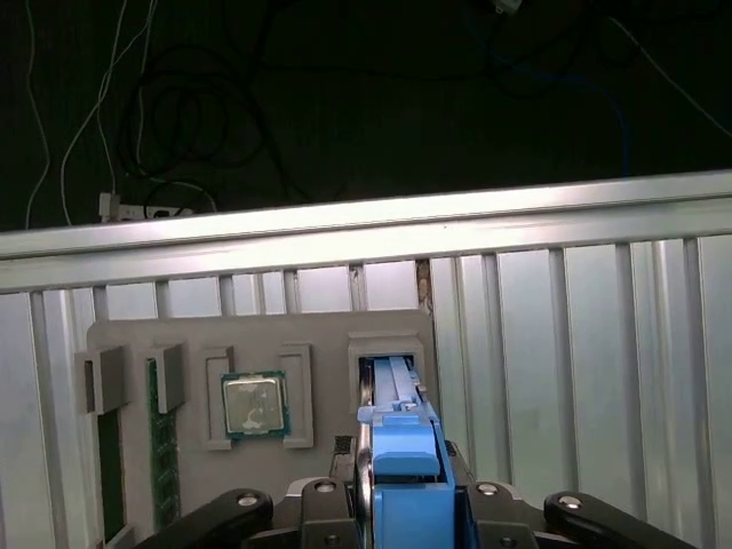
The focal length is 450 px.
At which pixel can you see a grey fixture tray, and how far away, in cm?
[309, 332], 26.9 cm

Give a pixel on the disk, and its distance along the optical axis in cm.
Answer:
(394, 439), 12.2 cm

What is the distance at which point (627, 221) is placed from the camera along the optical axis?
0.269 metres

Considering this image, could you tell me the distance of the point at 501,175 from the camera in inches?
43.17

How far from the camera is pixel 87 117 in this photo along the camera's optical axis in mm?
1127

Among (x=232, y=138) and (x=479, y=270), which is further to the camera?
(x=232, y=138)

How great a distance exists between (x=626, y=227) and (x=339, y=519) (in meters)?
0.254

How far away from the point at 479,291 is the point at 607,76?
3.574 feet

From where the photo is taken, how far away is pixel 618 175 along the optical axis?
1.092m

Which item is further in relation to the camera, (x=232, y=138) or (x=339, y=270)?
(x=232, y=138)

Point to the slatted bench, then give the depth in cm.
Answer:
[572,343], 27.3 cm

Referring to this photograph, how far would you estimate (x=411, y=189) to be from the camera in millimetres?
1101

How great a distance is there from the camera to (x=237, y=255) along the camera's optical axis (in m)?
0.276

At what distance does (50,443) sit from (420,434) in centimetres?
27.1

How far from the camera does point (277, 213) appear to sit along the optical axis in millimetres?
274

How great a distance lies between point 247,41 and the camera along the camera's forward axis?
110.3 centimetres

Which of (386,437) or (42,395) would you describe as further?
(42,395)

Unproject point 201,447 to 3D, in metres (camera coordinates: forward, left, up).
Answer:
(0.272, 0.099, -0.101)

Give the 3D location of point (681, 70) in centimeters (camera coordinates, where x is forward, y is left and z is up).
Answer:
(108.7, -76.7, 51.1)

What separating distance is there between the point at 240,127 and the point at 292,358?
3.230 feet
